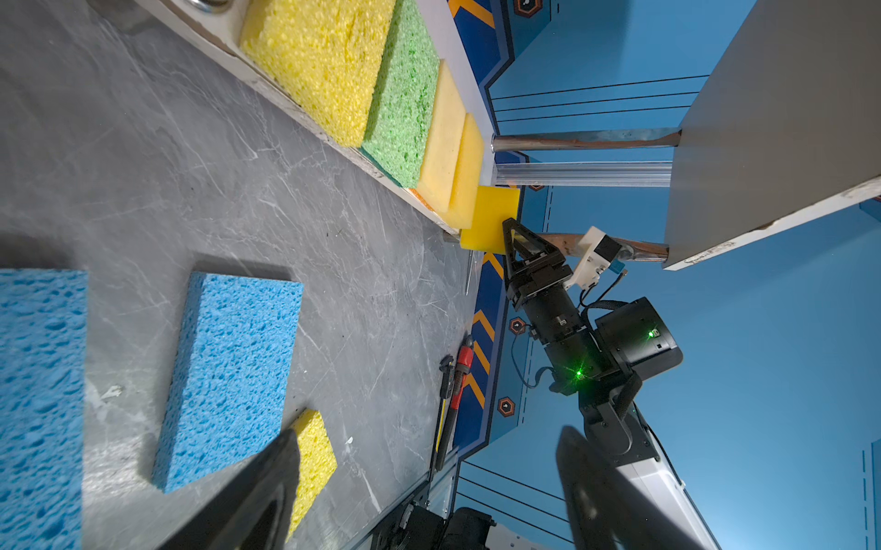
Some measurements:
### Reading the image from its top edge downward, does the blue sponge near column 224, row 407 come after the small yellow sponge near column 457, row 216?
yes

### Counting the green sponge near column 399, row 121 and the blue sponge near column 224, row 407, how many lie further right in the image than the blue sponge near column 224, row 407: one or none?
one

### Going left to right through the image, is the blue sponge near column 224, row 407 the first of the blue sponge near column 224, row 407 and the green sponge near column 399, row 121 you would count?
yes

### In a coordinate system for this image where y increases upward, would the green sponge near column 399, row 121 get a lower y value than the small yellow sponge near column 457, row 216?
no

